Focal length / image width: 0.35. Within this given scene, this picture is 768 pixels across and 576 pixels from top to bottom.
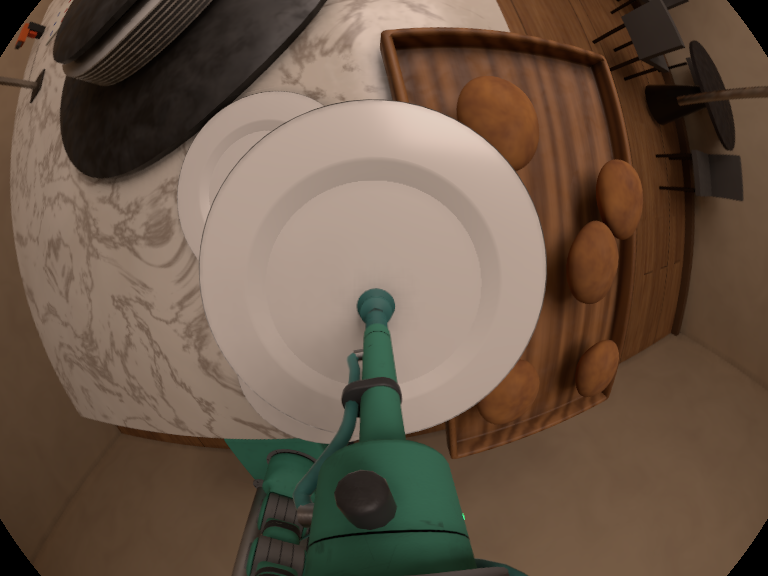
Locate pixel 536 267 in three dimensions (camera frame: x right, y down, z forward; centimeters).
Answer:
(13.8, -1.9, 21.7)

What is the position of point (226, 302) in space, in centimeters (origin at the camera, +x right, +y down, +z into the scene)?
(-14.1, 1.3, 21.3)

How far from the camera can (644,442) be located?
93.9 centimetres

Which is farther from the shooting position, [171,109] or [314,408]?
[171,109]

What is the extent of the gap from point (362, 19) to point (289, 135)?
1.132ft

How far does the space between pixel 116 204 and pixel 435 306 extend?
0.64m

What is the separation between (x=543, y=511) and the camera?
896mm

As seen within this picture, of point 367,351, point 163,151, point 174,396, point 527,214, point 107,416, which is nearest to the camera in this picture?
point 367,351

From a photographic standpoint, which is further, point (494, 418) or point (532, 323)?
point (494, 418)

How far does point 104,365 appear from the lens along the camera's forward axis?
1.489 ft

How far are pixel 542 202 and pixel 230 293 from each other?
0.46 metres

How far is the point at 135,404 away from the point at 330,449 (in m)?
0.86

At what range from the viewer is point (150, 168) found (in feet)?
1.10

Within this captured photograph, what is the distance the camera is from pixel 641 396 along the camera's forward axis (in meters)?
1.27

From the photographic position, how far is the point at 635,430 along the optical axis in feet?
3.47

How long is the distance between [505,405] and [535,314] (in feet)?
0.74

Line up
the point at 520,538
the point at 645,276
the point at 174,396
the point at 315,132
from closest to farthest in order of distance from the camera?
the point at 315,132
the point at 174,396
the point at 520,538
the point at 645,276

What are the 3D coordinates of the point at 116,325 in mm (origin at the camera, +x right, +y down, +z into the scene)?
(-649, 91, 421)

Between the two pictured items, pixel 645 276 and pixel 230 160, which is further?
pixel 645 276

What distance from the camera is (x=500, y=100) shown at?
0.816 feet

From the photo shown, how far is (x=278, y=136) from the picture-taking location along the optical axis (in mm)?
175

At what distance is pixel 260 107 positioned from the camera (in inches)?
12.46

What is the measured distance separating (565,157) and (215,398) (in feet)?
2.77
